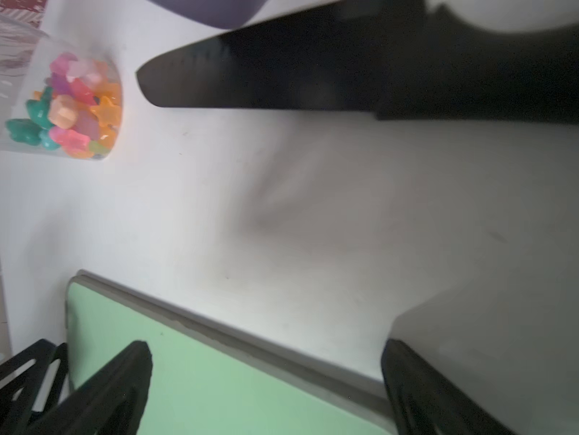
Prompt: how far up or down should you move the gripper, in its own frame, to line up on the pale green rectangular cutting board near <211, 396>?
Response: Shift 7.1 cm down to line up.

